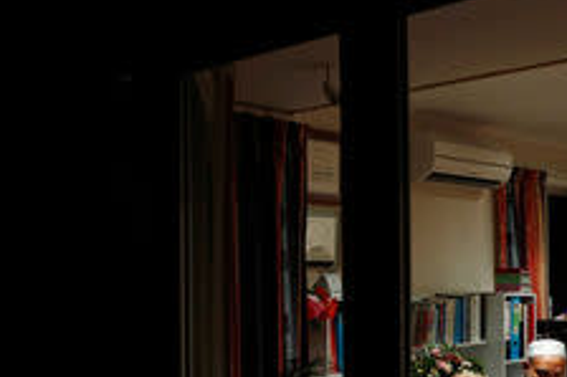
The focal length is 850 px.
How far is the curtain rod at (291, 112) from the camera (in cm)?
264.3
